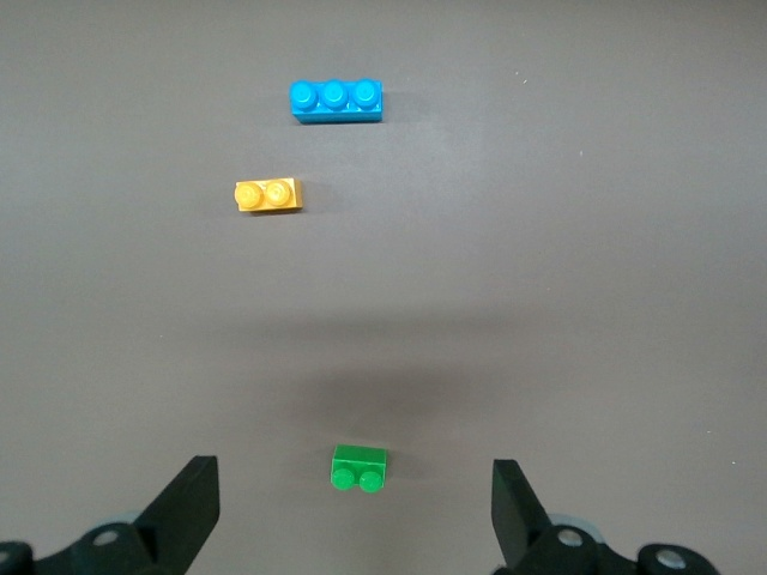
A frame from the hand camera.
If a curtain were drawn across the photo starting from the right edge, would the yellow block near 259,194 be hidden before the centre is?
No.
Were the photo printed and hung upside down on a wall, which of the green brick near 357,466 or the blue brick near 333,101 would be seen nearer the floor?
The blue brick.
